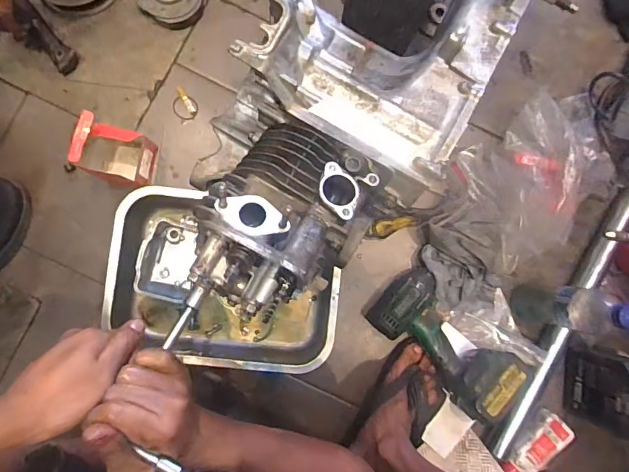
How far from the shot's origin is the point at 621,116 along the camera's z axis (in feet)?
2.536

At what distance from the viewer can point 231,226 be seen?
32.8 centimetres

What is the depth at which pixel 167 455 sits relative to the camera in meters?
0.333

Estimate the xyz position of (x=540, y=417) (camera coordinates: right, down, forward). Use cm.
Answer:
(39.3, 31.5, 72.1)

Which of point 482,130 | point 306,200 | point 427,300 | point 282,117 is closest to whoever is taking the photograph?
point 306,200

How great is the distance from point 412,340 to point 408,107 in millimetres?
433

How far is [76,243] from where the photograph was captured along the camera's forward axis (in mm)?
702

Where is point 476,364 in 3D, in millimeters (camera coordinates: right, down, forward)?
(256, 204, 656)

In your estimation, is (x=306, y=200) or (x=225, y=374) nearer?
(x=306, y=200)

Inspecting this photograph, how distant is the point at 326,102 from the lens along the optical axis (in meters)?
0.380

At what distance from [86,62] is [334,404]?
0.727 m

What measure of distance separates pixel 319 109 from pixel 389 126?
0.067m

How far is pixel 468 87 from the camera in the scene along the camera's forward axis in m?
0.381

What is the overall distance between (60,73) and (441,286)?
29.13 inches

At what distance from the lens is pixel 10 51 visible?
70.6 centimetres

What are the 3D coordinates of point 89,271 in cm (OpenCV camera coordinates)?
(-38.2, 6.1, 70.3)

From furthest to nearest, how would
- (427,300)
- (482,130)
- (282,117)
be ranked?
(482,130), (427,300), (282,117)

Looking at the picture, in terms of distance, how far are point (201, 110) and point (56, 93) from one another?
0.244 metres

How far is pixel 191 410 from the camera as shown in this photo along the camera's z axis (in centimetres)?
39.2

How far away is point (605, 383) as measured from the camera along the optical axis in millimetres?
666

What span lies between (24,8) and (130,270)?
483 mm

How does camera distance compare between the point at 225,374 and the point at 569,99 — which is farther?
the point at 569,99
